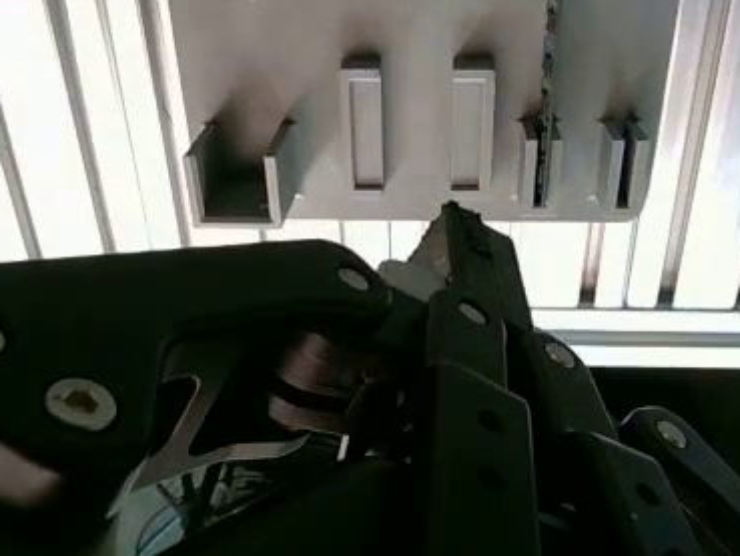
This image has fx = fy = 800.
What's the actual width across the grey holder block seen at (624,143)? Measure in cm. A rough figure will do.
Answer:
2 centimetres
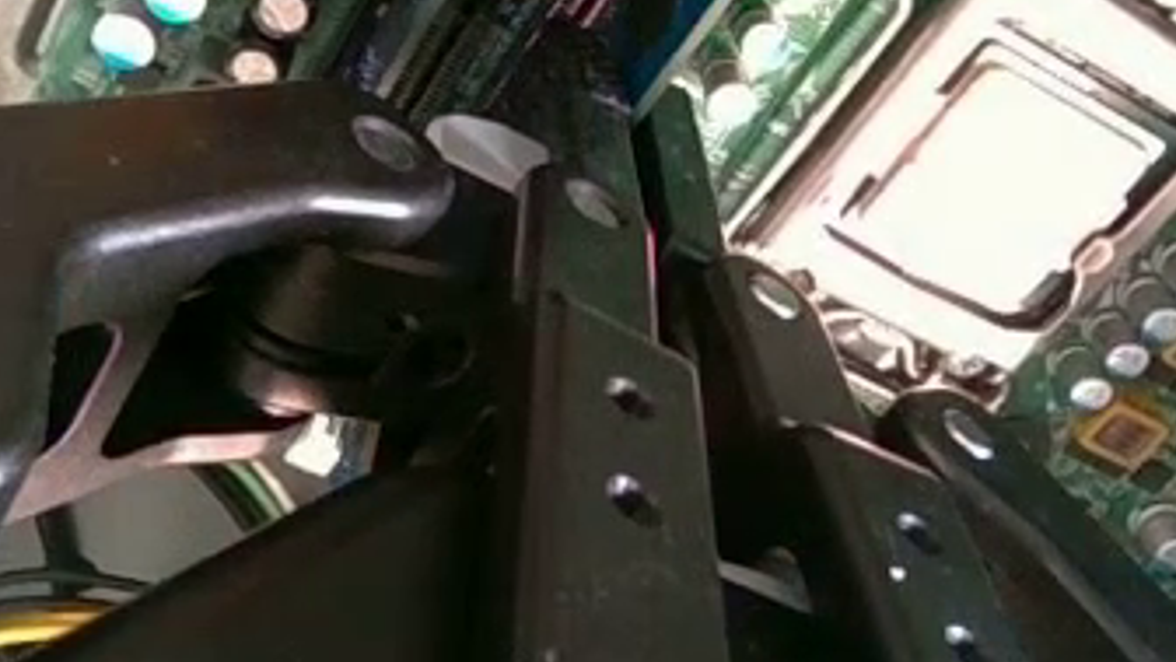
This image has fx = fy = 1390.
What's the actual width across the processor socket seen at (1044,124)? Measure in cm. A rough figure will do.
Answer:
6 centimetres
